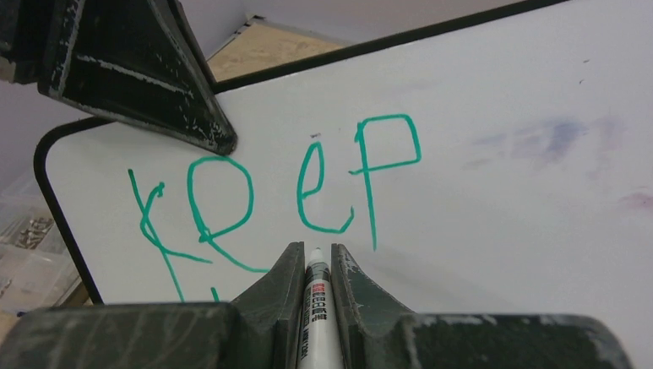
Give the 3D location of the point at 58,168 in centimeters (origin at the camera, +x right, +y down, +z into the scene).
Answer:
(-13.8, -0.8, 18.7)

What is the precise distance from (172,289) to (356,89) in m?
0.148

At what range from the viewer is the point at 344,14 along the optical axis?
63.4cm

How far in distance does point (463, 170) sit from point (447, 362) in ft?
0.586

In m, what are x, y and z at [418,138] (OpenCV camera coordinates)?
(0.048, -0.024, 0.191)

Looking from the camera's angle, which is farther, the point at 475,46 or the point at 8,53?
the point at 475,46

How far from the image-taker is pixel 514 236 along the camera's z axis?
205mm

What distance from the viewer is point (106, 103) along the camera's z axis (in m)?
0.167

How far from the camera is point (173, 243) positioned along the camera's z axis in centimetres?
19.8

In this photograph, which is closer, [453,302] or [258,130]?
[258,130]

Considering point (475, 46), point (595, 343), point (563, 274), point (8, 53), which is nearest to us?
point (595, 343)

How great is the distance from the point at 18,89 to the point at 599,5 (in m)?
0.687

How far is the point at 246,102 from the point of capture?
0.603 feet

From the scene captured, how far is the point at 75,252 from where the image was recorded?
0.197 m

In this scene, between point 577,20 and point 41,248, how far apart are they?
556 millimetres

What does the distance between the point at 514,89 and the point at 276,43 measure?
59.1cm

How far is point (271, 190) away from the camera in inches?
7.64

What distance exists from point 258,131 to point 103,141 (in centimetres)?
7.9

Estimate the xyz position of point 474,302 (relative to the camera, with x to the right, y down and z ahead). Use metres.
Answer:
(0.086, 0.069, 0.212)

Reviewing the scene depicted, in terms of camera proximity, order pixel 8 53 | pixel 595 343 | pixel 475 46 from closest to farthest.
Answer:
1. pixel 595 343
2. pixel 8 53
3. pixel 475 46

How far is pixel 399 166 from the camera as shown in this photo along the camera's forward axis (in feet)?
0.637

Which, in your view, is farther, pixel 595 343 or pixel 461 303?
pixel 461 303

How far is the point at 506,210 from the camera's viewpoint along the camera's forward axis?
0.660ft
